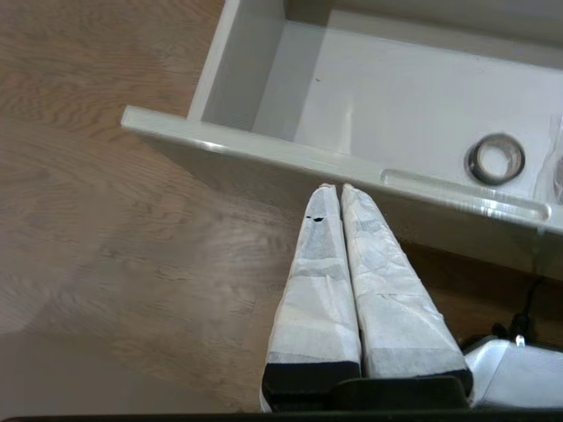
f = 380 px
### camera to the surface at x=215, y=388 distance pls
[A] 1.474 meters
[B] 0.860 meters
[C] 4.331 meters
[D] 2.527 meters
B

### The surface at x=247, y=88 or the surface at x=93, y=211, which one's closer?
[A] the surface at x=247, y=88
[B] the surface at x=93, y=211
A

### what's the real distance the surface at x=105, y=74 to the surface at x=93, y=211
[A] 0.188 meters
[B] 0.395 meters
B

### If I'm looking through this camera, how far away is the surface at x=530, y=81?
[A] 0.237 meters
[B] 0.056 meters
[C] 0.488 meters
[D] 0.115 meters
C

### Depth estimate for the surface at x=105, y=74, please.
[A] 3.307 meters
[B] 0.634 meters
[C] 1.907 meters
[D] 1.099 meters
D

### Estimate depth: the surface at x=186, y=306.
[A] 0.915 meters
[B] 1.747 meters
A

